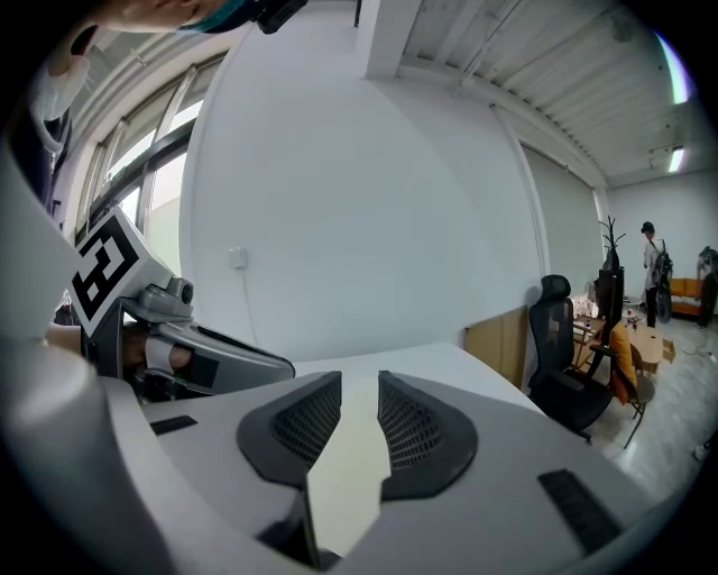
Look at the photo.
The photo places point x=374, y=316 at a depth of 29.6 inches.
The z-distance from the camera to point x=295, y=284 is 28.0 inches.
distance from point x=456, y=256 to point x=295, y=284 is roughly 31.0 inches
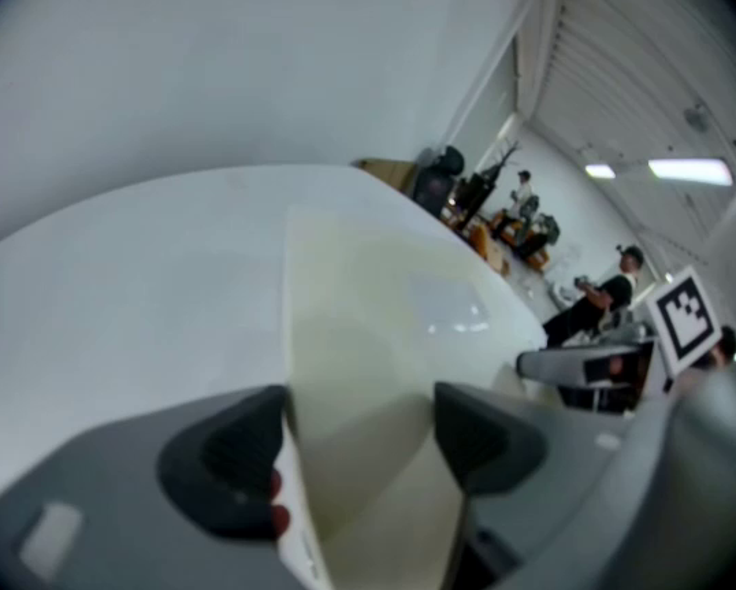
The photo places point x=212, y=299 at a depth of 6.1 inches.
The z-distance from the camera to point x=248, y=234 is 8.5 inches.
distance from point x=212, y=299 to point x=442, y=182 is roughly 57.5 inches
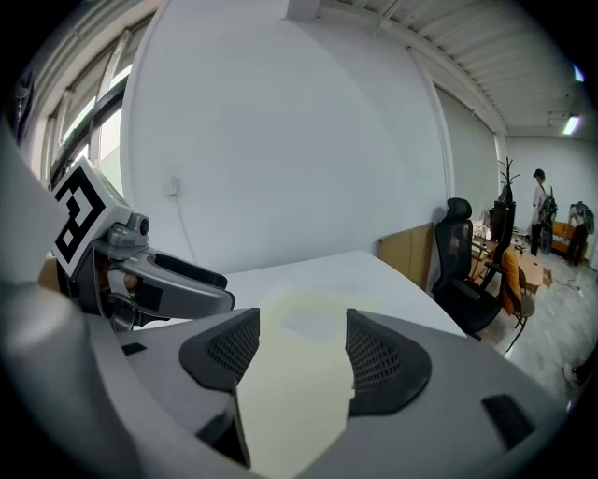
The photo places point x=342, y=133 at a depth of 23.9 inches.
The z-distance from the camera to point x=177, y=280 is 3.4 inches.
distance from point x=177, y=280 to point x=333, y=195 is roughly 27.5 inches
